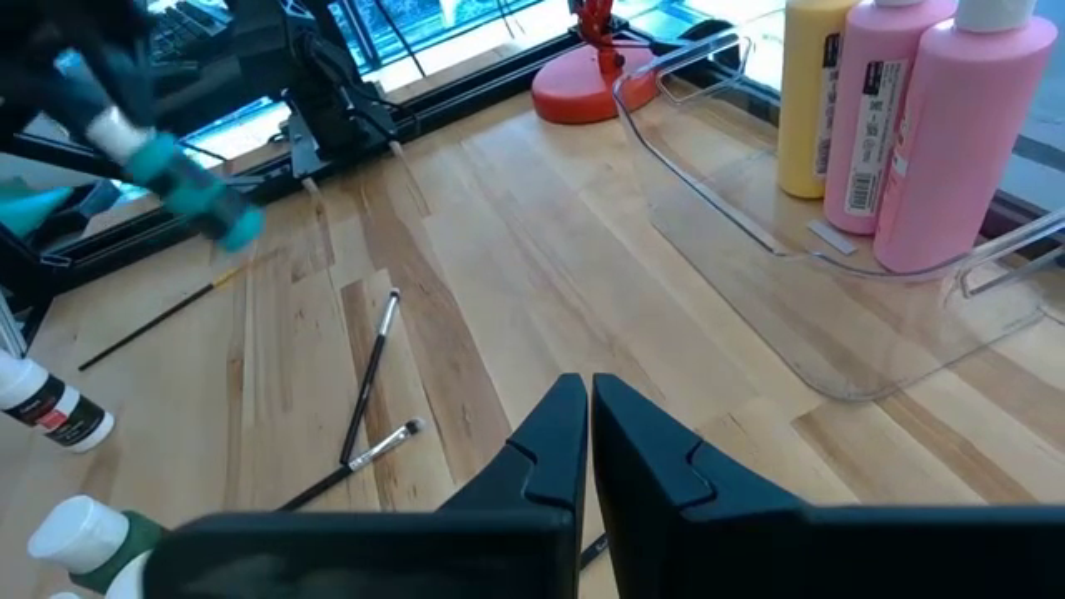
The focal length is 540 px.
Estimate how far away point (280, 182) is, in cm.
62.1
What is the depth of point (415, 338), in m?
0.402
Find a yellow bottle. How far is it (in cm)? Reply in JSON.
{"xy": [816, 34], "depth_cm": 31.6}
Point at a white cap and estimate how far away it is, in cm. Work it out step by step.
Position in the image: (79, 538)
Opposite edges: (45, 519), (114, 553)
Size in the image = sqrt((114 - 45)^2 + (553 - 519)^2) = 77 px
Physical size: about 3.2 cm
Distance from the camera = focal length * physical size / size in the image = 540 * 3.2 / 77 = 22.4 cm
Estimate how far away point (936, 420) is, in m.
0.267
